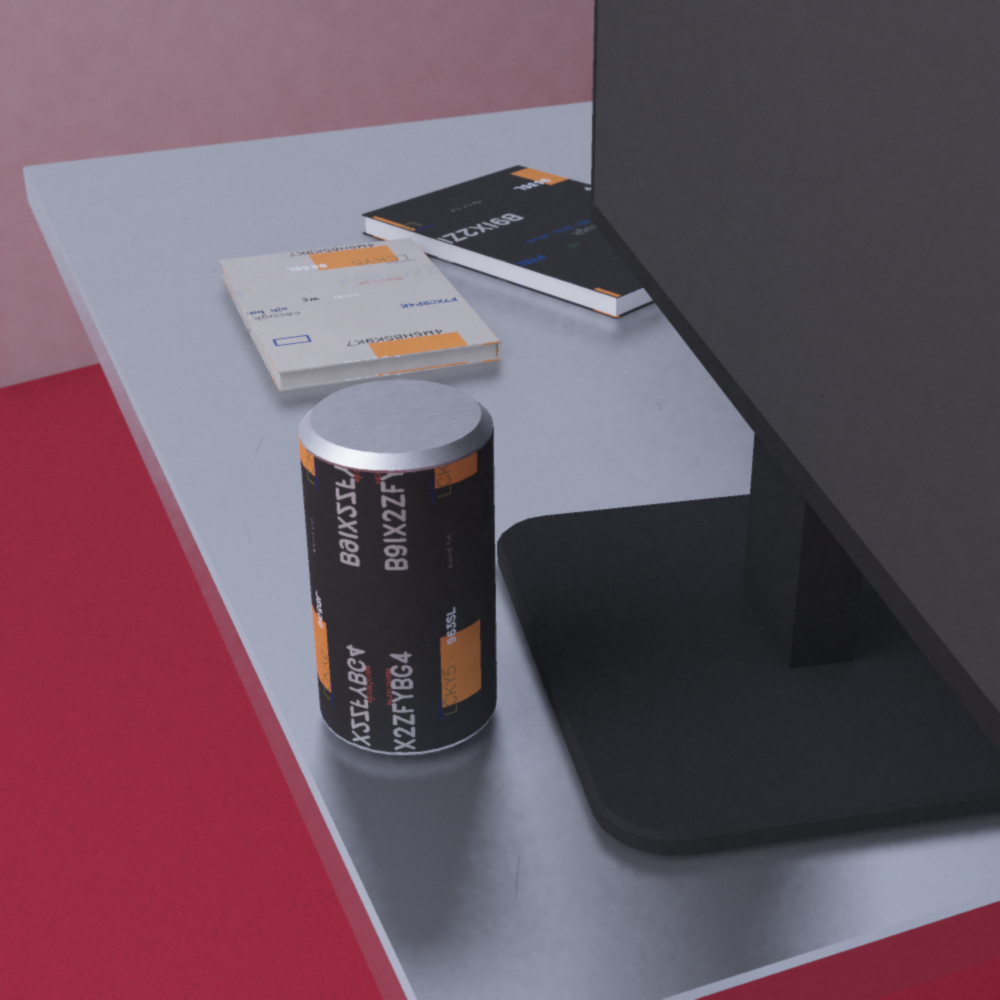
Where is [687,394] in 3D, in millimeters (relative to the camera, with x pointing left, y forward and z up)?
(-99, 835, 56)

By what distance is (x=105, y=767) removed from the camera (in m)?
1.938

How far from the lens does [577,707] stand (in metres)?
0.574

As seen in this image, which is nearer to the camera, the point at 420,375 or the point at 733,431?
the point at 733,431

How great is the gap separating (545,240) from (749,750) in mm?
528

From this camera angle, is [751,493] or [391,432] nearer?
[391,432]

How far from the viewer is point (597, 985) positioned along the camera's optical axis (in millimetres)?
469

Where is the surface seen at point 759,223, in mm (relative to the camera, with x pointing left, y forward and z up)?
(-90, 549, 96)

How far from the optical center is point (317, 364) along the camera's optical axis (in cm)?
84.6

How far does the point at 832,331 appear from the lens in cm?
49.3

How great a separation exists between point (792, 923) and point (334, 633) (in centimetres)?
18.0

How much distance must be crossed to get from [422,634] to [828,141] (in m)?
0.208

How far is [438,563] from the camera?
0.526m

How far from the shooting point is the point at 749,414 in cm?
58.1

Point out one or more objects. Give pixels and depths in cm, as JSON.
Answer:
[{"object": "book", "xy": [355, 314], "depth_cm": 90.9}]

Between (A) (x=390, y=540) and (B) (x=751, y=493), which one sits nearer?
(A) (x=390, y=540)

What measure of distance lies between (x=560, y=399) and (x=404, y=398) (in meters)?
0.295

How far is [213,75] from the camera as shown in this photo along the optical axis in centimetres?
293.8
